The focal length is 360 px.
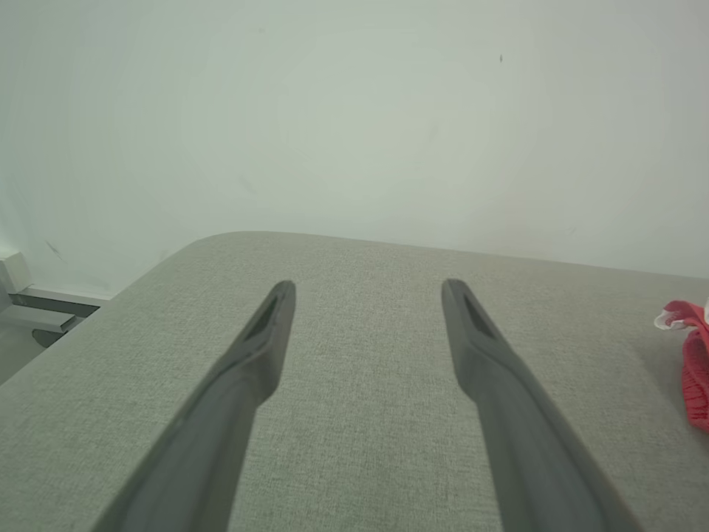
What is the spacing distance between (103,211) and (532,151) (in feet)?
2.690

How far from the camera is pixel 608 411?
0.777ft

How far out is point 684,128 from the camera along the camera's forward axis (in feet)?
1.720

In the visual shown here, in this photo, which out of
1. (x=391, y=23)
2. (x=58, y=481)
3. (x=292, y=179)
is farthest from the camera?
(x=292, y=179)

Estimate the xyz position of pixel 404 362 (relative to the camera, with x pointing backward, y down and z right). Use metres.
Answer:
(-0.276, 0.076, 0.039)

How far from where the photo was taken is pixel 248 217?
0.691 m

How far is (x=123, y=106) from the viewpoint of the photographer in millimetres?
640

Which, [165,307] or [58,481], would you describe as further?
[165,307]

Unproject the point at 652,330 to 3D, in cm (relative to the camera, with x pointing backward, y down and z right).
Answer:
(-32.0, 6.1, 28.2)

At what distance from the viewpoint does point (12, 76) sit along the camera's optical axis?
0.647 m

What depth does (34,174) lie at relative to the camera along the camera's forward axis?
0.723 metres

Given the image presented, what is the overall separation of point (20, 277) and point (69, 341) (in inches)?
28.29

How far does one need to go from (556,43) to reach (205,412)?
0.649m

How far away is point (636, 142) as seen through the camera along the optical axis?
543mm

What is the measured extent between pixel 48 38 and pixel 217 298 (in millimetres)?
630

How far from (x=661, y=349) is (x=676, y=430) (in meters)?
0.095

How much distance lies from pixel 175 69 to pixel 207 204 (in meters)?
0.229

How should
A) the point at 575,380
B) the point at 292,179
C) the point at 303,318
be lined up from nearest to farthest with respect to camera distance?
1. the point at 575,380
2. the point at 303,318
3. the point at 292,179

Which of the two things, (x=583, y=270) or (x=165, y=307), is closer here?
(x=165, y=307)

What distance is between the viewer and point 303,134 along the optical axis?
2.010 feet

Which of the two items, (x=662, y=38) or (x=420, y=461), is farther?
(x=662, y=38)

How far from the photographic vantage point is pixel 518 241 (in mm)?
635

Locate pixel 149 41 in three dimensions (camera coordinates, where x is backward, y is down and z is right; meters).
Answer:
(-0.590, -0.368, -0.335)
